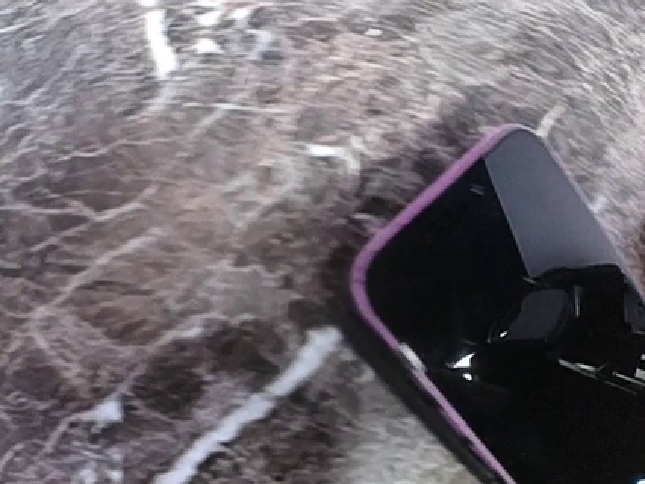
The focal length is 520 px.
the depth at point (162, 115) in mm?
143
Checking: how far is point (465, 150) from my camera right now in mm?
157
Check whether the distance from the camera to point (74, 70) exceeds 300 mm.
No
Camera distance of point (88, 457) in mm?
122
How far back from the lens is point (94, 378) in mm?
126
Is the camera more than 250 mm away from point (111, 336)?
No
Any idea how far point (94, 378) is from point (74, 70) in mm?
91
